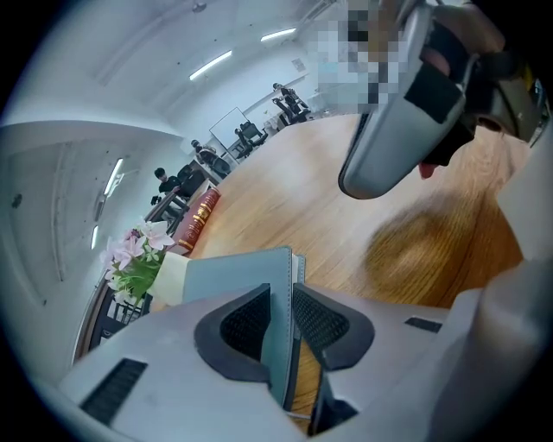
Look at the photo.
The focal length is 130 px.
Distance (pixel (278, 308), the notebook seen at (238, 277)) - 5.7 cm
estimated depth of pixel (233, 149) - 378.7 cm
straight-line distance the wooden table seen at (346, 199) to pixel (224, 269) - 16.9 cm
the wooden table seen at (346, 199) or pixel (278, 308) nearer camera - pixel (278, 308)
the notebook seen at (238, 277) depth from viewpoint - 13.5 cm
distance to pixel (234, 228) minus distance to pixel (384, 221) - 15.9 cm
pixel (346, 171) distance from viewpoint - 6.5 cm
